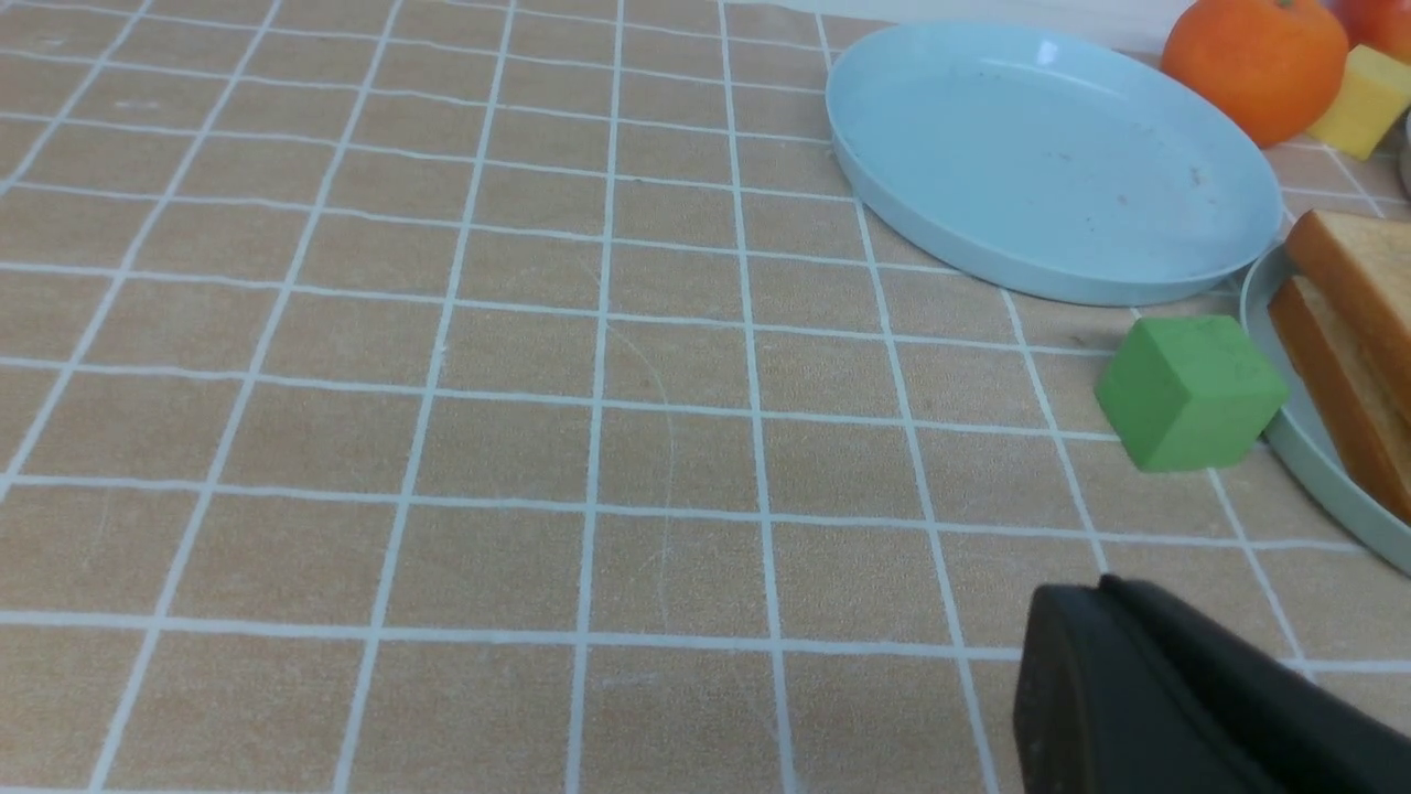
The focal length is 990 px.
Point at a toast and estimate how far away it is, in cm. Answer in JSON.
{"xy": [1364, 422], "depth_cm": 31.4}
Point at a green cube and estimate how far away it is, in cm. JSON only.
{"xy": [1193, 389], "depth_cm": 28.6}
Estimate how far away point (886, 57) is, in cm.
43.8
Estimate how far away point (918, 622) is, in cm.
25.9
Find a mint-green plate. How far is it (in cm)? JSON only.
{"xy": [1295, 433], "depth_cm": 30.5}
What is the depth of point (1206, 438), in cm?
30.1
